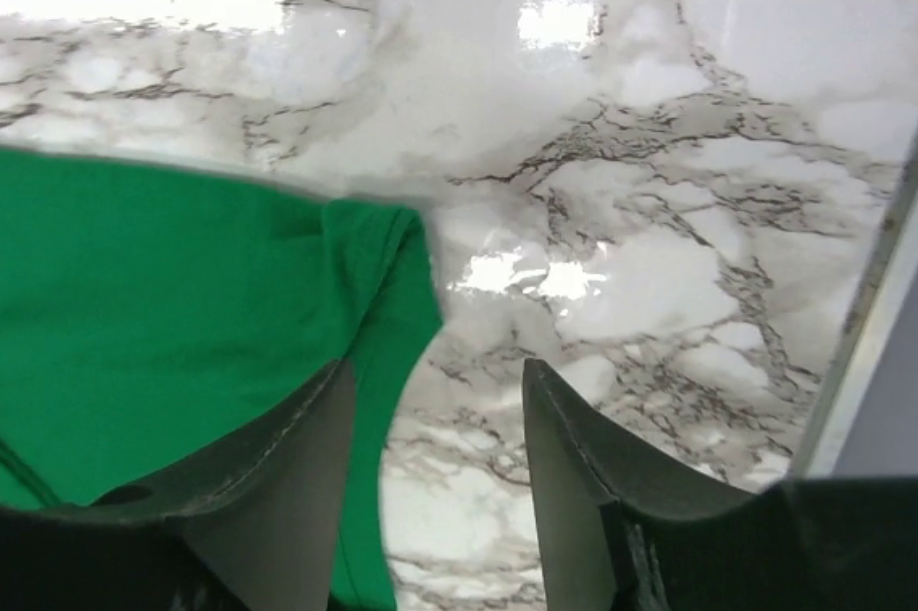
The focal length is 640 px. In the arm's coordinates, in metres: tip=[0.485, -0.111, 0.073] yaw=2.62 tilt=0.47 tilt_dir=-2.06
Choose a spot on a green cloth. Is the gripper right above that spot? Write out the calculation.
Green cloth: pixel (133, 307)
Going straight down, the gripper lands at: (446, 277)
Gap right in the image ~ -0.102 m
Gap up in the image ~ -0.008 m
Image right, in the arm's axes = (cos(yaw), sin(yaw)) = (cos(2.62), sin(2.62)) = (-0.867, 0.498)
Image up, in the arm's axes = (-sin(yaw), cos(yaw)) = (-0.498, -0.867)
Move = gap right * image right + gap up * image up = -0.102 * (-0.867, 0.498) + (-0.008) * (-0.498, -0.867) = (0.092, -0.044) m
Target = tip + move = (0.485, -0.111) + (0.092, -0.044) = (0.577, -0.155) m
Distance to move = sqrt(0.092**2 + (-0.044)**2) = 0.102 m
Lined up (within 0.02 m)? 0.102 >= 0.02, so no
